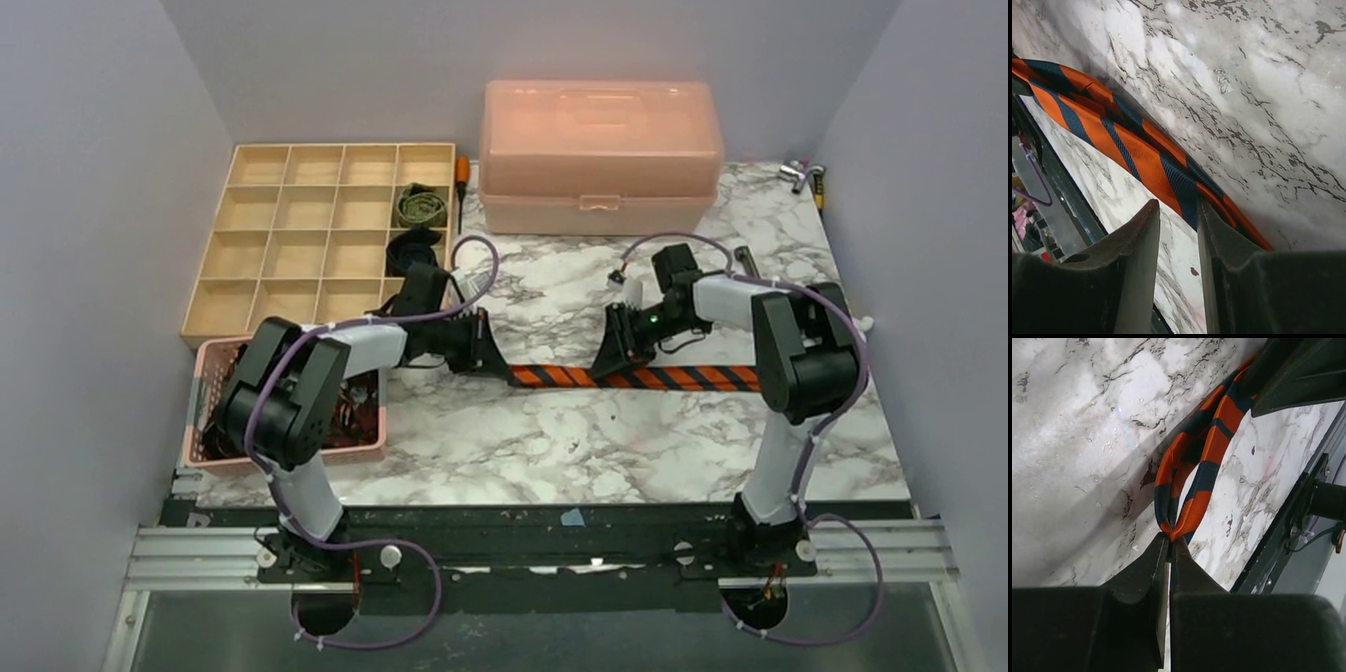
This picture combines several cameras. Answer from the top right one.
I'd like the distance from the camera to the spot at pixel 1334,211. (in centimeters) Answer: approximately 9.4 centimeters
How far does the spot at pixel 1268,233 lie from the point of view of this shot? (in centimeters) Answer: approximately 12.3 centimeters
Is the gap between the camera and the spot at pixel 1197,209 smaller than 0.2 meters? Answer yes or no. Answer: yes
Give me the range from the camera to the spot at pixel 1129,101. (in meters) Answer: approximately 0.177 meters
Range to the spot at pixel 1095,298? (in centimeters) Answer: approximately 5.3 centimeters
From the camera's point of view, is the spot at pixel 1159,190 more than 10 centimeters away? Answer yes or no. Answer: yes
